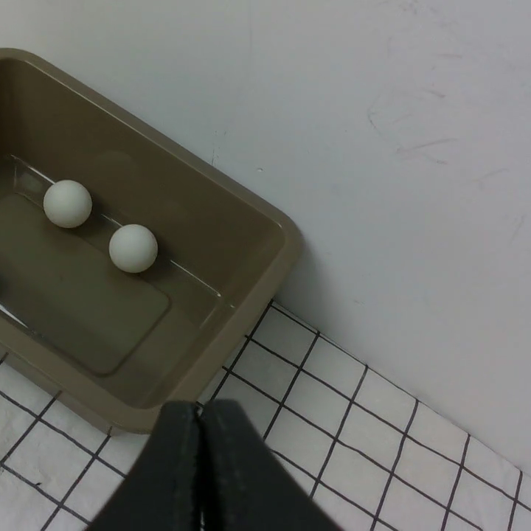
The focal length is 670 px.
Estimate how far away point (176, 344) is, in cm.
53.0
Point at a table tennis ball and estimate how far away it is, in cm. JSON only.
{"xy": [133, 245], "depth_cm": 53.7}
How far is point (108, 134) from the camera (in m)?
0.543
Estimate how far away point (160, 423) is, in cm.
10.5
